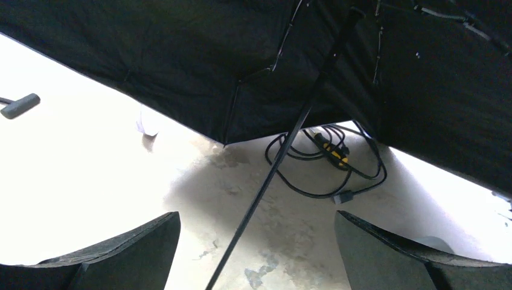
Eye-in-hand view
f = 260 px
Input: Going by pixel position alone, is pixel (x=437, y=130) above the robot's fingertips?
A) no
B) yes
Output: B)
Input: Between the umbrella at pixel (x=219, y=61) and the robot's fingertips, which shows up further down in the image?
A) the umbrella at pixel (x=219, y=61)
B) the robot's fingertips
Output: B)
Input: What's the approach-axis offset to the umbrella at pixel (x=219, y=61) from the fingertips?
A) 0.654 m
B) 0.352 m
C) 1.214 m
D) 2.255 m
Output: B)
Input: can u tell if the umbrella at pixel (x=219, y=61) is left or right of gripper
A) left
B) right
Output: A)
